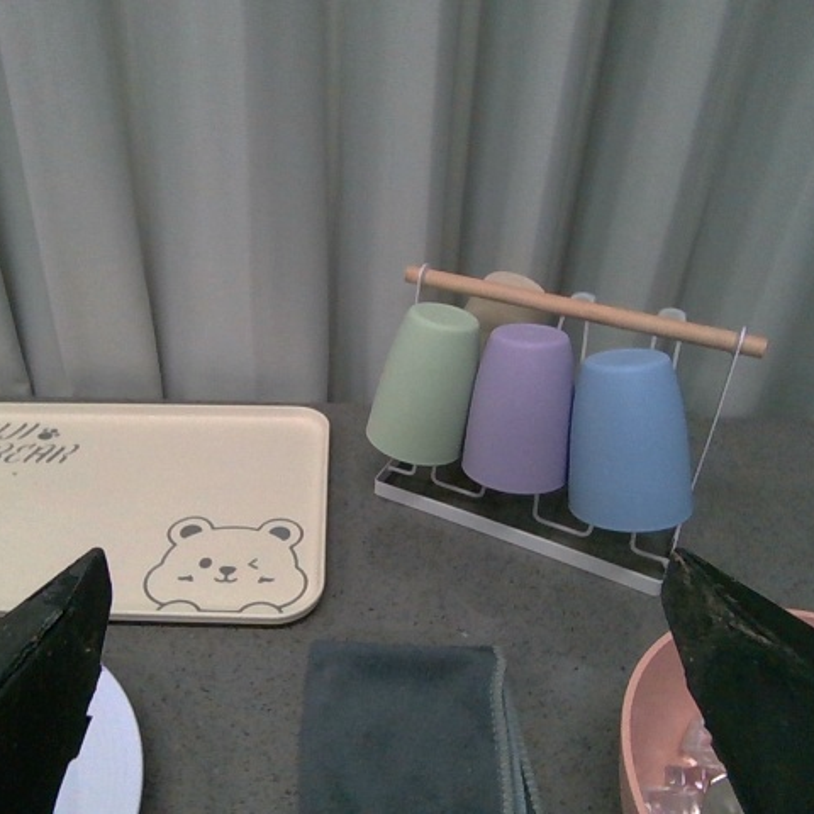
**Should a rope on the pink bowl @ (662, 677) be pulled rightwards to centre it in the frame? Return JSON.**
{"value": "no"}

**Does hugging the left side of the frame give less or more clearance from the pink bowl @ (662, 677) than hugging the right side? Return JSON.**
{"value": "more"}

